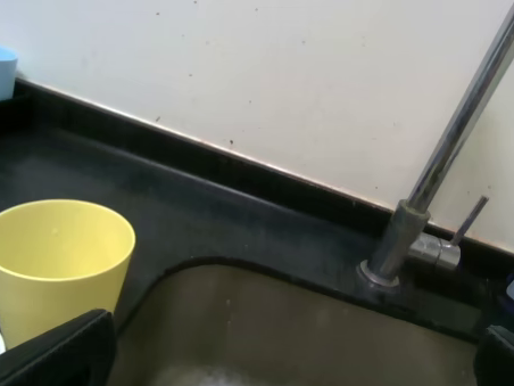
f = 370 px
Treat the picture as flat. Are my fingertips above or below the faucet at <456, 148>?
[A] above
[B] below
B
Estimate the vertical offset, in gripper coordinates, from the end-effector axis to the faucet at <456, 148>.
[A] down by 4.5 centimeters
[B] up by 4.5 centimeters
A
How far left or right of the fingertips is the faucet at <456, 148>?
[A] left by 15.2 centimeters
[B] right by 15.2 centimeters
B
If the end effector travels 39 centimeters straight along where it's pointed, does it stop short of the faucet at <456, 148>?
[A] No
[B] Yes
A
